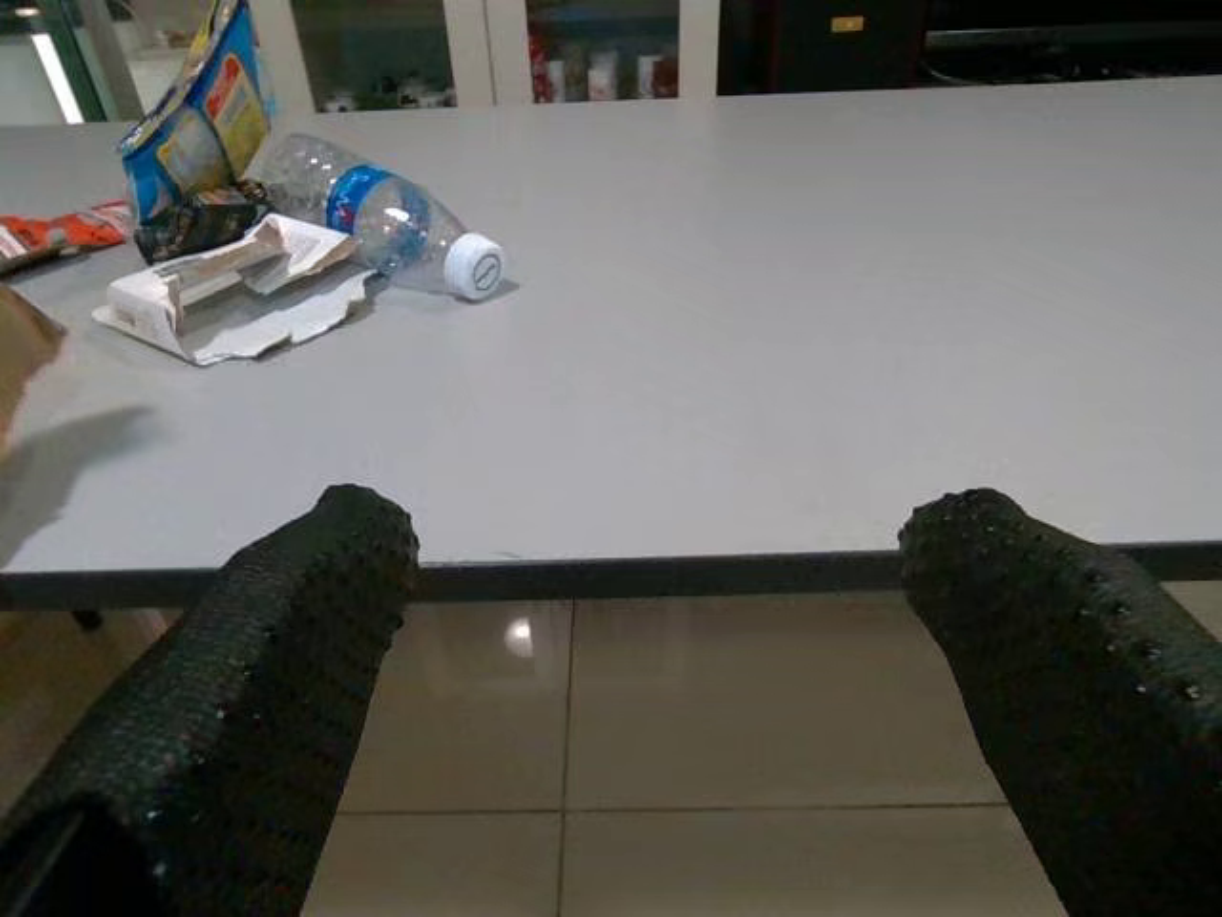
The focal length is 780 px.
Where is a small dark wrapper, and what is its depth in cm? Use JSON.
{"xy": [214, 218], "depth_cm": 41.7}
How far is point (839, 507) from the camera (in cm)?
24.5
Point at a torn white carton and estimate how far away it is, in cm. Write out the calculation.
Pixel: (222, 304)
Opposite edges: (143, 339), (353, 249)
Size in pixels = sqrt((353 - 143)^2 + (339 - 249)^2) = 228 px
Real size: about 10.7 cm
Distance = focal length * real size / size in pixels = 780 * 10.7 / 228 = 36.6 cm
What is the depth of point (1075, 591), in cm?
7.2
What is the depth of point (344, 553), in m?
0.08
